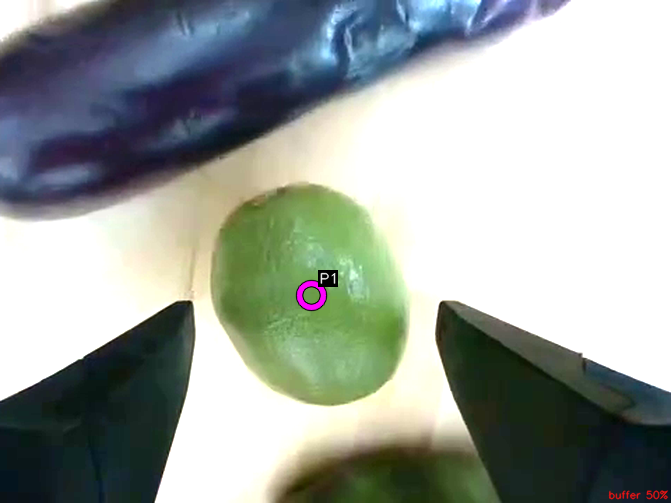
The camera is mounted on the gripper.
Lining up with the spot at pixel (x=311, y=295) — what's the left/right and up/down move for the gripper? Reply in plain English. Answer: Just 0.005m left and 0.011m up.
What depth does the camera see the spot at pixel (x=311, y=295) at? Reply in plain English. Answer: Roughly 0.100m from the viewpoint.
